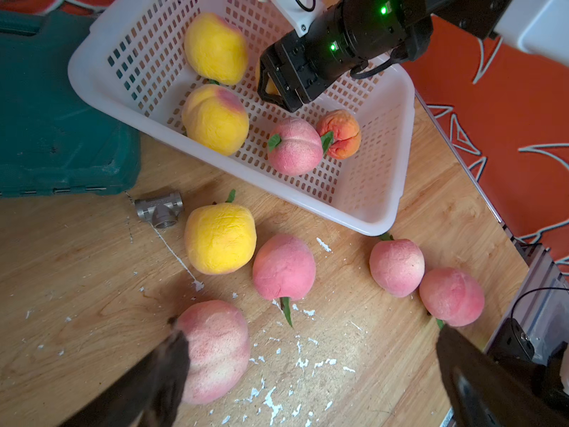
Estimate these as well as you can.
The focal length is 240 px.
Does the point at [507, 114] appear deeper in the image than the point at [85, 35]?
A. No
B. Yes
B
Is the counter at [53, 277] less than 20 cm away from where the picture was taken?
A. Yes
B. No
B
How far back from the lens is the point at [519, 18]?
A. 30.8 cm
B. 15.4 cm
B
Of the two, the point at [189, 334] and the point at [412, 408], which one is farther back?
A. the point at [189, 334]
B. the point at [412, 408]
B
